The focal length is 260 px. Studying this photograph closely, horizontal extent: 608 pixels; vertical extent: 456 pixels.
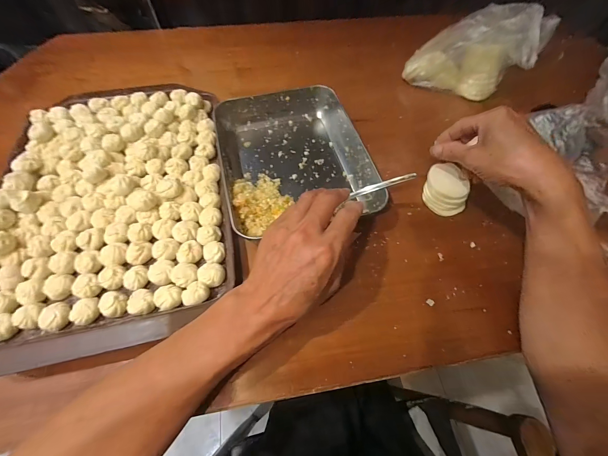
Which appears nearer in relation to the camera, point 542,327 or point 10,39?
point 542,327

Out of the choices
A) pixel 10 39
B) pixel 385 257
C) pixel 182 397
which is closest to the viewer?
pixel 182 397

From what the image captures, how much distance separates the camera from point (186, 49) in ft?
1.995

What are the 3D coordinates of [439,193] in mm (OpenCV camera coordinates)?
(188, -47, 367)

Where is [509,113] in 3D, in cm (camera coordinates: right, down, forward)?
(22.3, -12.5, 28.7)

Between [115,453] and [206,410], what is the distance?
0.073 metres

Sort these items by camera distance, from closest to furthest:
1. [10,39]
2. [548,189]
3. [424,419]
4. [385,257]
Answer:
1. [548,189]
2. [385,257]
3. [424,419]
4. [10,39]

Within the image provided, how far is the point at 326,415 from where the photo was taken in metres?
0.407

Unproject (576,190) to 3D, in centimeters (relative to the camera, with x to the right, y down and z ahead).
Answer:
(25.7, -3.5, 25.0)

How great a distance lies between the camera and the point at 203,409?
0.838 ft

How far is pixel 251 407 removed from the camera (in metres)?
0.962

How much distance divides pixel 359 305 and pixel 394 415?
11.76 inches

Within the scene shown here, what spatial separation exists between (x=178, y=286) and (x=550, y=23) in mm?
824

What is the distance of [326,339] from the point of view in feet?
0.956

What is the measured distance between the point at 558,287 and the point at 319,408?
352mm

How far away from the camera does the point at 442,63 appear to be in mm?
472

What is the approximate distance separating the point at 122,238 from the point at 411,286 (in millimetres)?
357

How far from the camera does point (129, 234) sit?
0.324m

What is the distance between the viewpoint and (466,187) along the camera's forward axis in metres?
0.372

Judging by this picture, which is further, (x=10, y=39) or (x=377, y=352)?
(x=10, y=39)

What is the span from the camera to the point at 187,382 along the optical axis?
21.7cm

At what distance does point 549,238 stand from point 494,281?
8.9 centimetres

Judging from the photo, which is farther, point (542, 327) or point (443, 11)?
point (443, 11)
